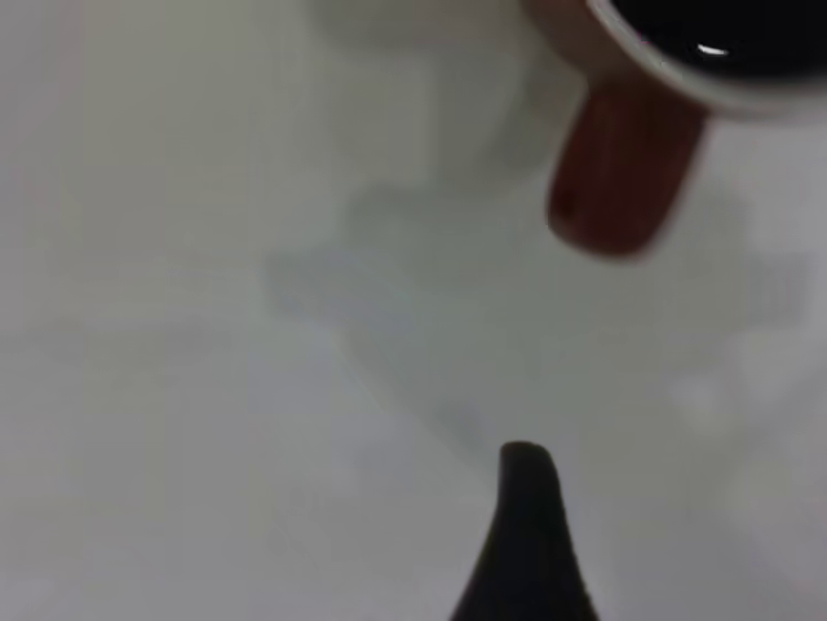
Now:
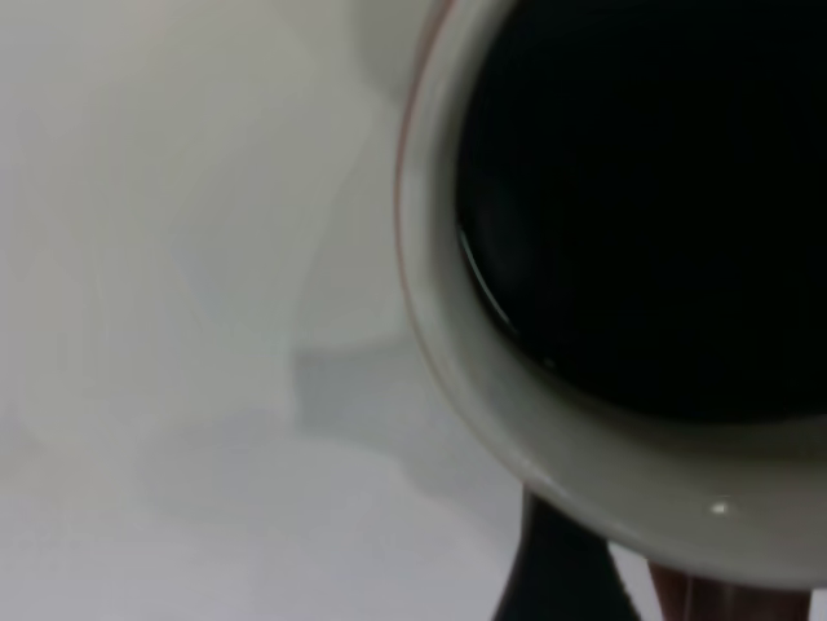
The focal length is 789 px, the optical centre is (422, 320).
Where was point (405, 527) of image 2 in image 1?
[409, 115]
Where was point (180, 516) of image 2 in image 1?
[196, 59]
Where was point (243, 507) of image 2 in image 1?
[262, 62]
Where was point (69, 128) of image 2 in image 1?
out of view
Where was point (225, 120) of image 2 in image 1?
out of view
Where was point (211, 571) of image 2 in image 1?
[211, 125]
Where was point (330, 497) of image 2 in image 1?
[348, 69]
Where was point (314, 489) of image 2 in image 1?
[336, 57]
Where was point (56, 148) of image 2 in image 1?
out of view
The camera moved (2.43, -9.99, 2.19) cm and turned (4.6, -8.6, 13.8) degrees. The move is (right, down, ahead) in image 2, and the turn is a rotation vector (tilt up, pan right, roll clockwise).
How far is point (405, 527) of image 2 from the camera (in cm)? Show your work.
In image 1: (409, 115)
Lens distortion: small
With the camera's turn undone = (409, 115) rotated by (-4.6, 8.6, -13.8) degrees = (486, 175)
Shift in y = 175 − 527 = -352 px
Pixels from centre = 175 − 320 = -145 px
Depth = (focal length × move down − pixels from centre × move ahead) ÷ shift = (789 × (-9.99) − (-145) × 2.19) ÷ (-352) = (-7882.11 − (-317.55)) ÷ (-352) = -7564.56 ÷ (-352) = 21.5 cm
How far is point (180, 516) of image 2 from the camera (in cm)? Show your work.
In image 1: (196, 59)
Lens distortion: small
With the camera's turn undone = (196, 59) rotated by (-4.6, 8.6, -13.8) degrees = (277, 179)
Shift in y = 179 − 516 = -337 px
Pixels from centre = 179 − 320 = -141 px
Depth = (focal length × move down − pixels from centre × move ahead) ÷ shift = (789 × (-9.99) − (-141) × 2.19) ÷ (-337) = (-7882.11 − (-308.79)) ÷ (-337) = -7573.32 ÷ (-337) = 22.5 cm
